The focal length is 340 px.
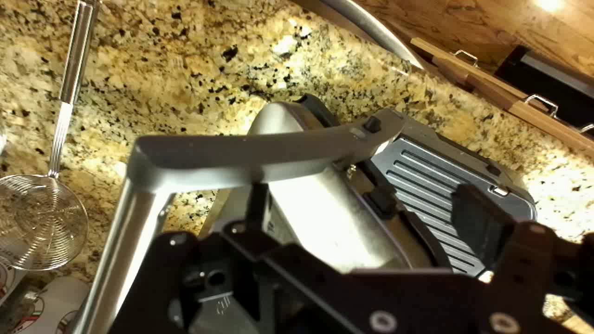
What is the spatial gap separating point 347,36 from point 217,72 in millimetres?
156

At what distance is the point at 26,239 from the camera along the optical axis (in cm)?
51.2

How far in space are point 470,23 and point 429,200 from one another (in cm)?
105.5

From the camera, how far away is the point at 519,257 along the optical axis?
0.093m

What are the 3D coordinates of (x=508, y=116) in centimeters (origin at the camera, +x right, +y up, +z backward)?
(27.5, 6.8, -44.8)

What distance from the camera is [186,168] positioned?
0.123 m

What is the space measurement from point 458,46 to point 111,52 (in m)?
1.192

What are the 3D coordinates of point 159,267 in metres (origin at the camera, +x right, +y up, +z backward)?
(-0.038, -0.028, -0.094)

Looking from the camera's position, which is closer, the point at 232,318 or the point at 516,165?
the point at 232,318

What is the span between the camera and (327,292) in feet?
0.260

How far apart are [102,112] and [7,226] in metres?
0.270

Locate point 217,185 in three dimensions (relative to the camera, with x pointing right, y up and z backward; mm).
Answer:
(-33, -7, -137)

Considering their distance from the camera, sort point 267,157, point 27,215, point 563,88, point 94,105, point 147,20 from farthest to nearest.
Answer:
1. point 563,88
2. point 27,215
3. point 94,105
4. point 147,20
5. point 267,157

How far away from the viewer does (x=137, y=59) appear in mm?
390

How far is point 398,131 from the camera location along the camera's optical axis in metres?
0.301

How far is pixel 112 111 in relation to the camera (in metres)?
0.423

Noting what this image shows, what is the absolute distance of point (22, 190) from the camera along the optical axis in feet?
1.580

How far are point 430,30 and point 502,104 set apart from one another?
81.5 cm

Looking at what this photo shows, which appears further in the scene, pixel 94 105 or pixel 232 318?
pixel 94 105

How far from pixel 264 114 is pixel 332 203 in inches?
4.54

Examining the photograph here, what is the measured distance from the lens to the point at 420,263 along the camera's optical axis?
0.196m

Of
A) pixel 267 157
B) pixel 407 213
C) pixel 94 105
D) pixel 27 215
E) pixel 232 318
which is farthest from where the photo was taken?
pixel 27 215

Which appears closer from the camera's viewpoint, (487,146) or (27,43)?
(27,43)
